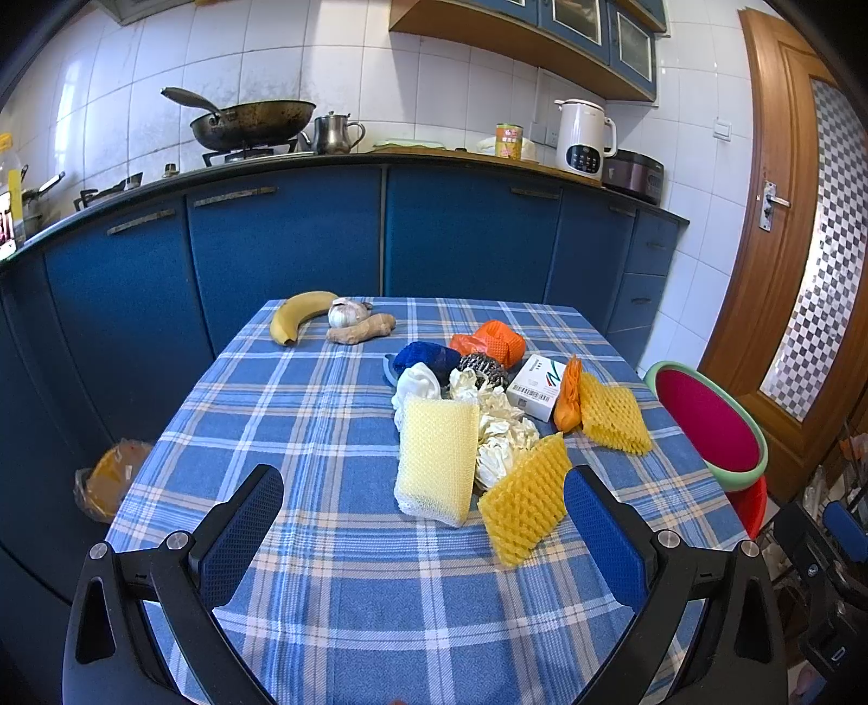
Rebuilding this photo as paper cutout layers, should the pale sponge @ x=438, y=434 be placed behind the banana? no
If a cord tied at the lens exactly reached the pale sponge, would it be too short for the banana? yes
Picture a shutter sliding up over the image from the bottom. Which gets covered first: the pale sponge or the banana? the pale sponge
